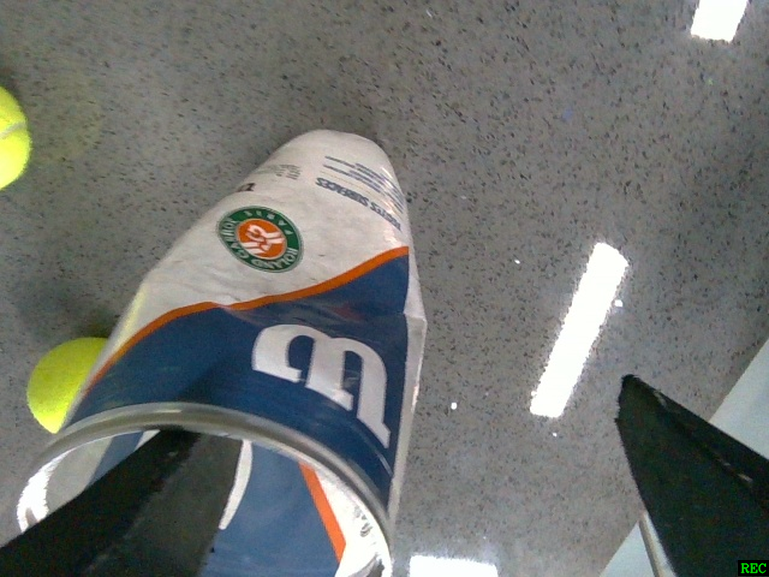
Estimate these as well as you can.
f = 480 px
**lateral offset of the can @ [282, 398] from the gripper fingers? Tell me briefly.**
2.7 cm to the left.

